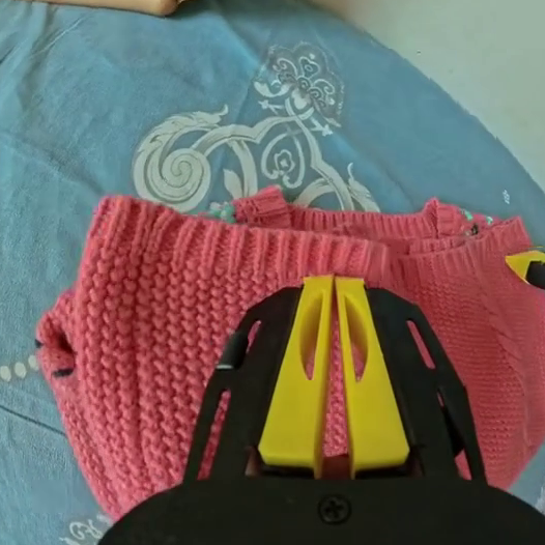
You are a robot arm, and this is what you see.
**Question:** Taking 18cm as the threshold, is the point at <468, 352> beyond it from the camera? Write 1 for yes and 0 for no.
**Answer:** 1

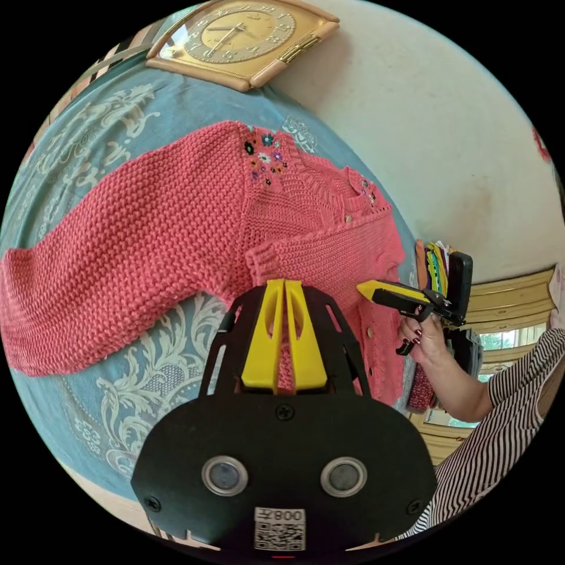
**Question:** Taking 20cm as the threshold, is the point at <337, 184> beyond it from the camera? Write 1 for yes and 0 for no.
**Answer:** 1

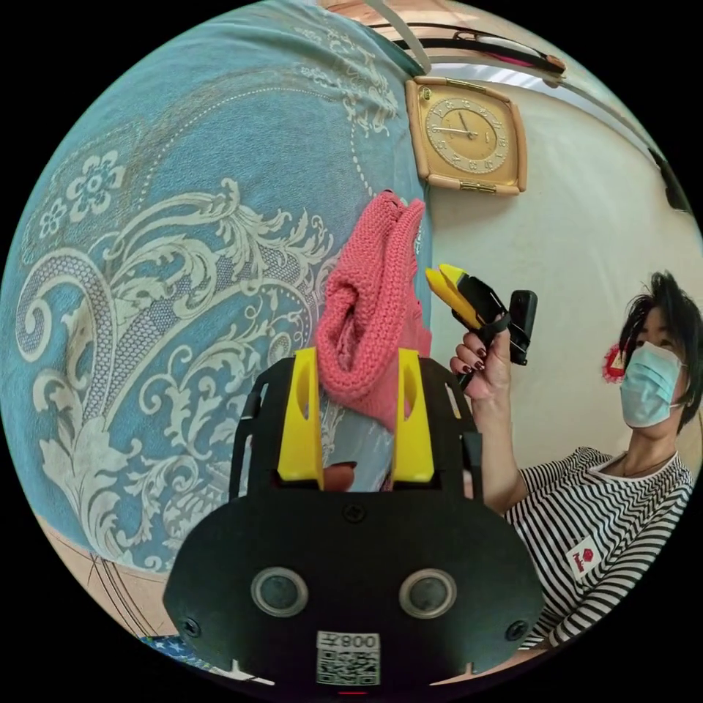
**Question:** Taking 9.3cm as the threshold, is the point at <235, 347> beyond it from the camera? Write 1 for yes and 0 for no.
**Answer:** 1

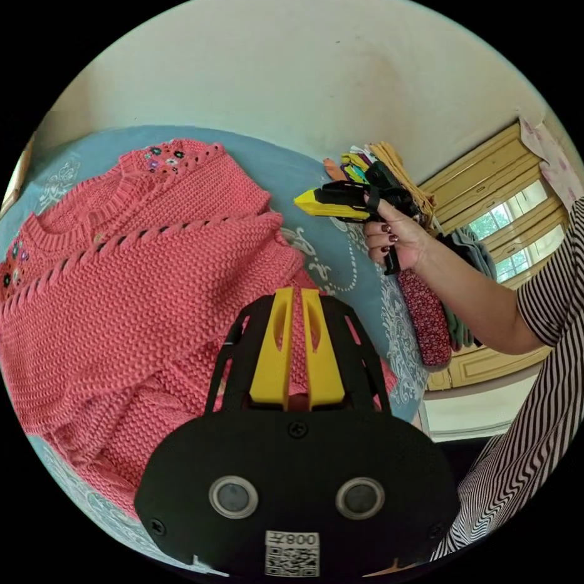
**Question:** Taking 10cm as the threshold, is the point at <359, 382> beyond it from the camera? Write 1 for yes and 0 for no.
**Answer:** 0

